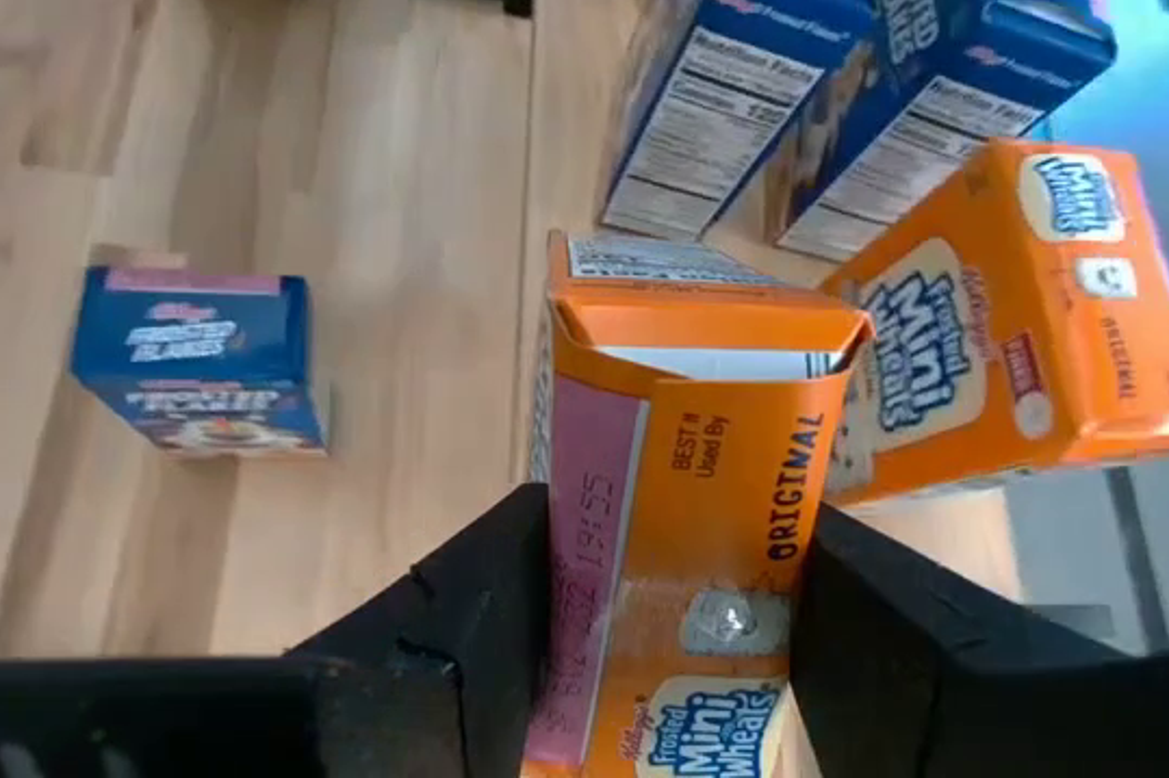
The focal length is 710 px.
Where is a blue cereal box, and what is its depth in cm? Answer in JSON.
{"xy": [194, 341], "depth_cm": 23.9}
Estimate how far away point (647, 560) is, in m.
0.08
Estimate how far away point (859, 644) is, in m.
0.07
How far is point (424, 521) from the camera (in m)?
0.36
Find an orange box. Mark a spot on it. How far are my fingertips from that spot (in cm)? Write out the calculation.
Where the fingertips would meet: at (663, 509), depth ~ 10.9 cm
Orange box: at (1031, 369), depth ~ 15.3 cm
Ahead = object depth - fingertip depth = 15.3 - 10.9 = 4.4 cm
Right of the fingertips ~ 8.5 cm
Down from the fingertips ~ -2.3 cm
Distance = sqrt(ahead**2 + right**2 + down**2) = sqrt(4.4**2 + 8.5**2 + (-2.3)**2) = 9.8 cm
